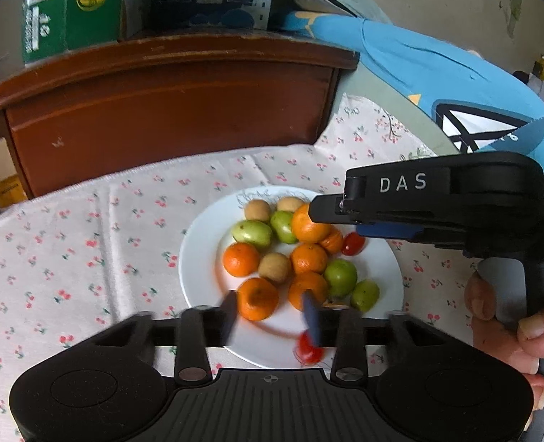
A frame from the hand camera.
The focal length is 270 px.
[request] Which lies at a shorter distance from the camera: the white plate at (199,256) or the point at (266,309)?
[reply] point at (266,309)
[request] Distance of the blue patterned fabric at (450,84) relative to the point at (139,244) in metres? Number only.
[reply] 0.369
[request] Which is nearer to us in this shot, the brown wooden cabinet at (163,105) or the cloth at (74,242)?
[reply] cloth
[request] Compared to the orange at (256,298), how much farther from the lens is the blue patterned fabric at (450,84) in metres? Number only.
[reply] 0.034
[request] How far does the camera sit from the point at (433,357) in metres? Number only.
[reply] 0.059
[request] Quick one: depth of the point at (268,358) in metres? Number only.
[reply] 0.166
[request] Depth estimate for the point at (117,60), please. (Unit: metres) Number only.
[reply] 0.195
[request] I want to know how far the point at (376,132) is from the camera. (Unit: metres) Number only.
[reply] 0.327
